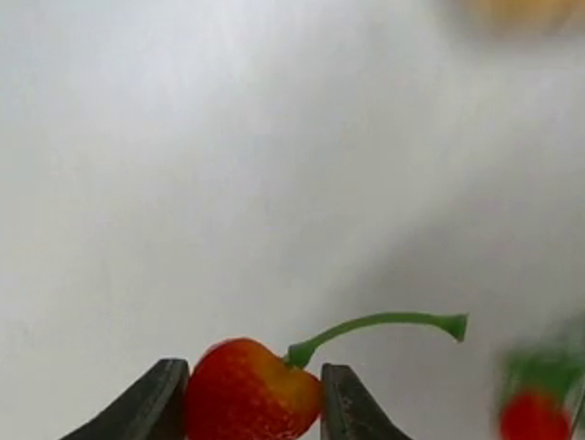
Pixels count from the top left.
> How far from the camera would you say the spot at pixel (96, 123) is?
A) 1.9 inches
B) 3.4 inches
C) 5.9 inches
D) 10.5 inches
D) 10.5 inches
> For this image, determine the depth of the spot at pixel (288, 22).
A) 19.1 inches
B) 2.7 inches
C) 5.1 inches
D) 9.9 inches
D) 9.9 inches
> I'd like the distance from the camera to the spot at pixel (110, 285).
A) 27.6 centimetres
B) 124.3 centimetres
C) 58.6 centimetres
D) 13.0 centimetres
A) 27.6 centimetres
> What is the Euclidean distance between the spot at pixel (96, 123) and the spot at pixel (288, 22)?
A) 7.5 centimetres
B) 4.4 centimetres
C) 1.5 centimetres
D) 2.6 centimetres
A) 7.5 centimetres
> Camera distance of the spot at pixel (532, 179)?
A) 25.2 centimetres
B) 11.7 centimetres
A) 25.2 centimetres
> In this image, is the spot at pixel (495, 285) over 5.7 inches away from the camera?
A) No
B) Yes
B) Yes
